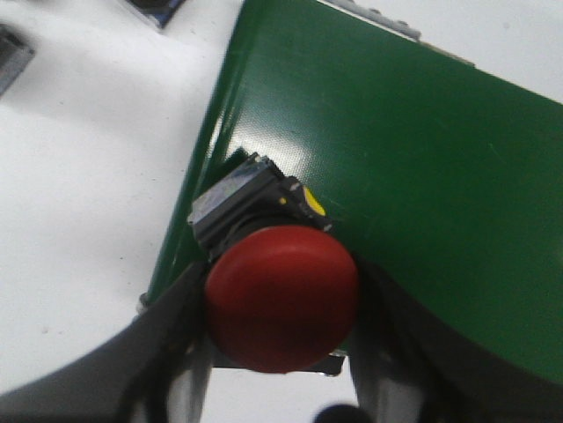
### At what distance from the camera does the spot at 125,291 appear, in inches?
Somewhere near 10.1 in.

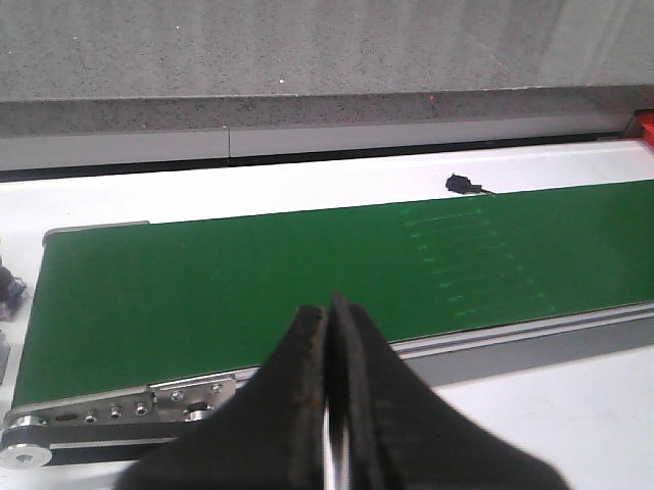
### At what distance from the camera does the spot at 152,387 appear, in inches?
Somewhere near 12.3 in.

